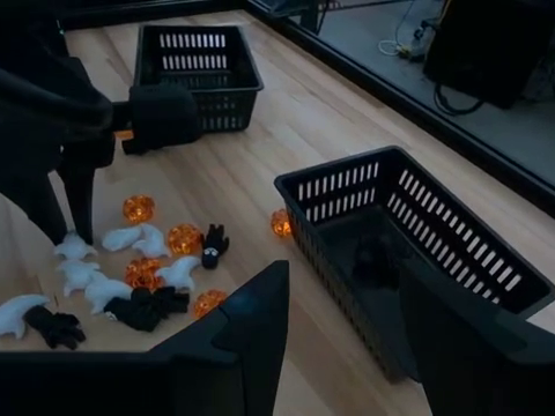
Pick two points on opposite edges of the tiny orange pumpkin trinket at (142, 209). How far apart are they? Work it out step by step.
Physical size ≈ 2.4 cm
Edges: (123, 209), (154, 209)
Size in the image = 154 - 123 = 31 px
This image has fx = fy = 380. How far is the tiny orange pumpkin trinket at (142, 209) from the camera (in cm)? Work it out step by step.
Depth = focal length * physical size / size in the image = 380 * 2.4 / 31 = 29.4 cm
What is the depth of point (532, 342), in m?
0.061
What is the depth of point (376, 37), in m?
2.926
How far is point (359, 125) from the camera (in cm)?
42.1
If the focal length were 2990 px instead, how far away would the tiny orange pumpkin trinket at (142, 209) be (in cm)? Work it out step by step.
Depth = focal length * physical size / size in the image = 2990 * 2.4 / 31 = 231.5 cm
